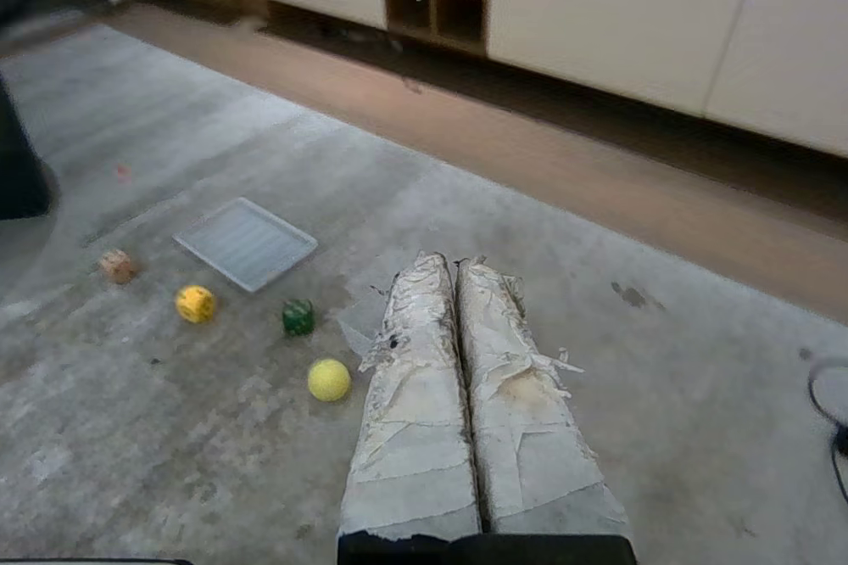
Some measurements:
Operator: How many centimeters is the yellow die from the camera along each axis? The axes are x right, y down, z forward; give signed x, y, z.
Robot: (-37.7, -2.1, 97.4)
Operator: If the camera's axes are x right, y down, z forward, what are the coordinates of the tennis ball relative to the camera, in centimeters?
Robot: (-11.7, 10.4, 83.5)
